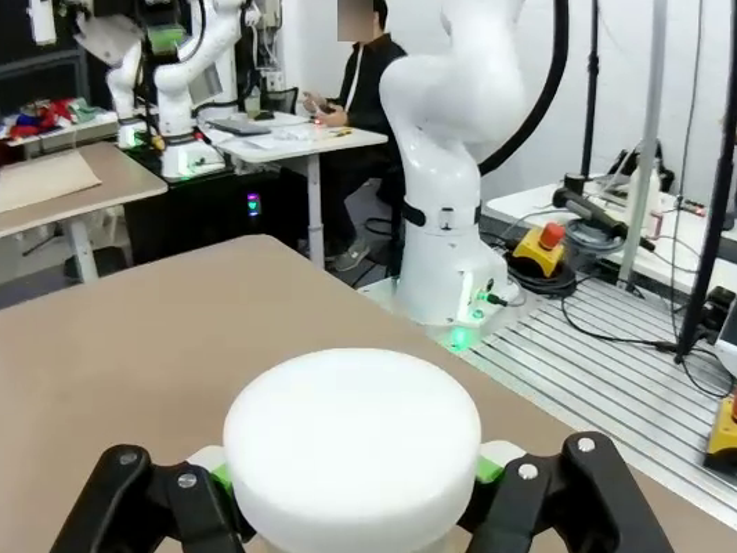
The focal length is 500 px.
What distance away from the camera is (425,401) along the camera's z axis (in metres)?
0.11

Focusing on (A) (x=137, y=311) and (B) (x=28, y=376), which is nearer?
(B) (x=28, y=376)

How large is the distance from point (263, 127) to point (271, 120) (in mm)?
297

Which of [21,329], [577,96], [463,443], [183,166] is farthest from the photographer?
[577,96]

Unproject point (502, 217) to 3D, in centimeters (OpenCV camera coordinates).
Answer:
(30.1, -13.1, 108.8)

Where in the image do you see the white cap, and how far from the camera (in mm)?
(351, 433), 102 mm

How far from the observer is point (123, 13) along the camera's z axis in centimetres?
35.4

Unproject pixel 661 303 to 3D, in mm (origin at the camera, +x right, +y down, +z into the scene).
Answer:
(536, 51, 807)

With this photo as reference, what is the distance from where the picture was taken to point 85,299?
22.94 inches

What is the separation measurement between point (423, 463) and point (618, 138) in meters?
2.64

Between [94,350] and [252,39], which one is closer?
[94,350]

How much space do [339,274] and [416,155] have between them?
1.92m

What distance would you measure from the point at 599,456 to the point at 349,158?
2.22m

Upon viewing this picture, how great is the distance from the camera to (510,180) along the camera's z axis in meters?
2.92

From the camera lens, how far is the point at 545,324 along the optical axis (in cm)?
77.0

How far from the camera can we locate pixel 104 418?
391mm

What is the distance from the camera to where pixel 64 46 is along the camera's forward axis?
135.71 inches

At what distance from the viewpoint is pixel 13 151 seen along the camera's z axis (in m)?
2.83
